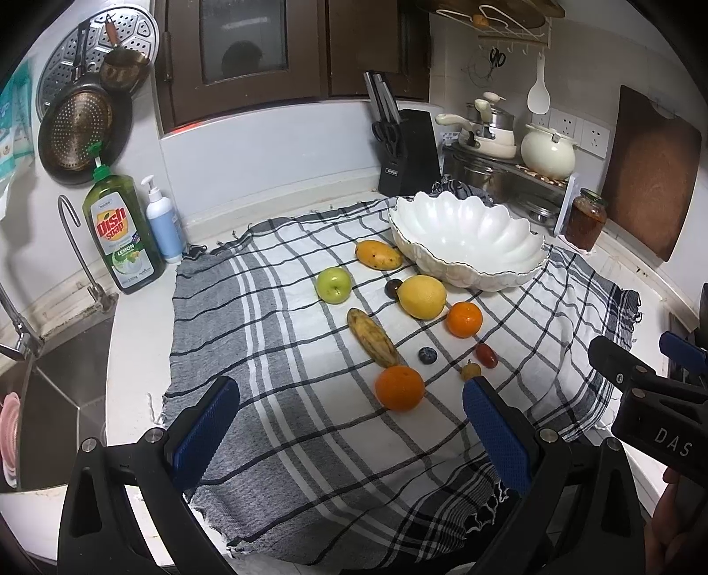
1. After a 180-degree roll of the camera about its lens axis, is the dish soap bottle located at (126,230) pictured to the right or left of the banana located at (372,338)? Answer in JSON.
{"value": "right"}
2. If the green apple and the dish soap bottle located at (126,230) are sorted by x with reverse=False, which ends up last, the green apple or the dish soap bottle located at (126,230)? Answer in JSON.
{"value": "the green apple"}
